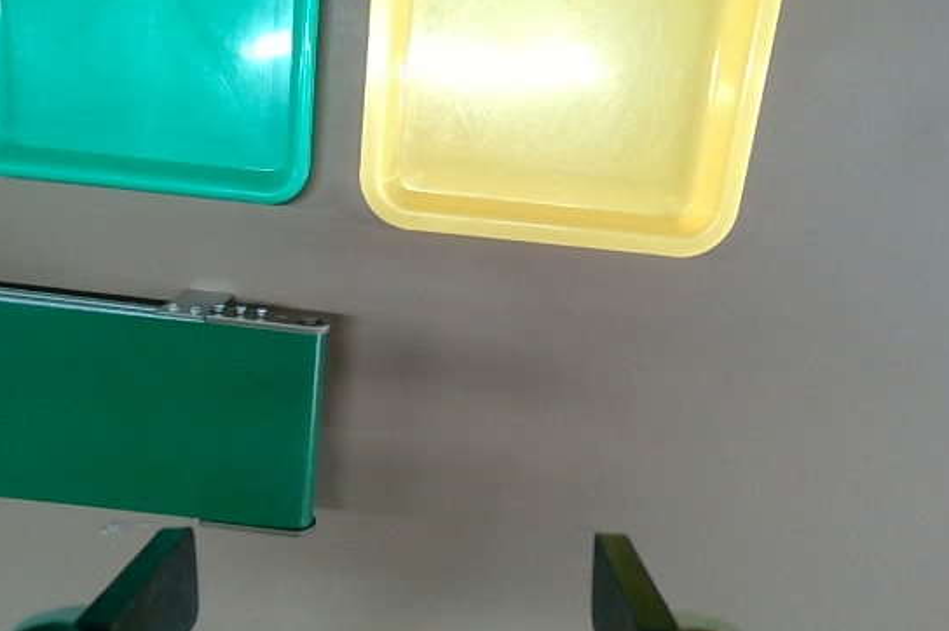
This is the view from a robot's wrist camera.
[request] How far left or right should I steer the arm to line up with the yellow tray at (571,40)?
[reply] 10.1 centimeters right.
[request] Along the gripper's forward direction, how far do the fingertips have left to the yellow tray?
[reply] Looks like 32.9 centimeters.
